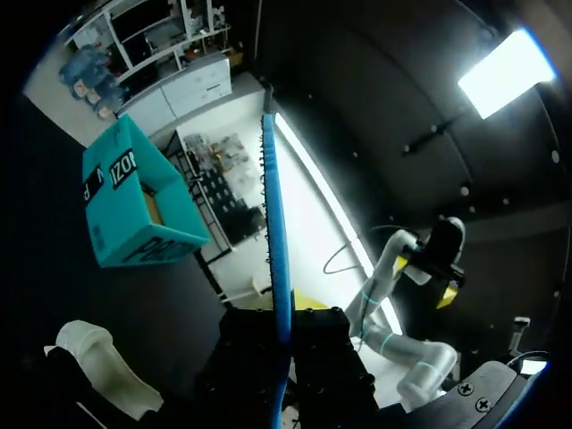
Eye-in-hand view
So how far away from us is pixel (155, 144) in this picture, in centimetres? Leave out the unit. 263.7
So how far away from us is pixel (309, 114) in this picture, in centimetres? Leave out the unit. 330.4
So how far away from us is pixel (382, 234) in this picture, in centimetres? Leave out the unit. 310.2
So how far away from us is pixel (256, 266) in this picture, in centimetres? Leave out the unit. 304.8
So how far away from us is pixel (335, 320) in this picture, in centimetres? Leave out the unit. 7.5
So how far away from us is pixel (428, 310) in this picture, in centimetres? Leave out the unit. 293.4
